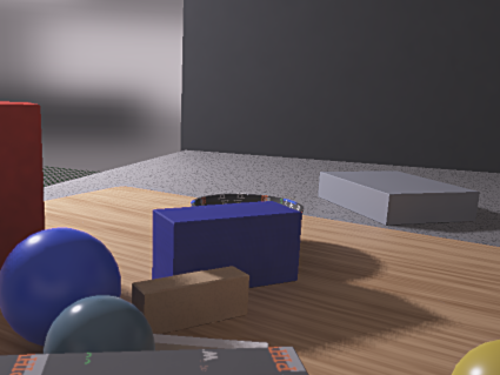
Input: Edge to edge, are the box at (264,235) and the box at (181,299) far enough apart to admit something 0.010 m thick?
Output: yes
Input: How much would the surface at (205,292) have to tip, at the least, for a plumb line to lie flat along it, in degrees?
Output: 0°
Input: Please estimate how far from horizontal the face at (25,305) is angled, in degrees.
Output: 87°
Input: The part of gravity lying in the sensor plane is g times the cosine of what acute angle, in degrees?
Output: 10°
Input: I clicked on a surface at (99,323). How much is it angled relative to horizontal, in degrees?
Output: 36°
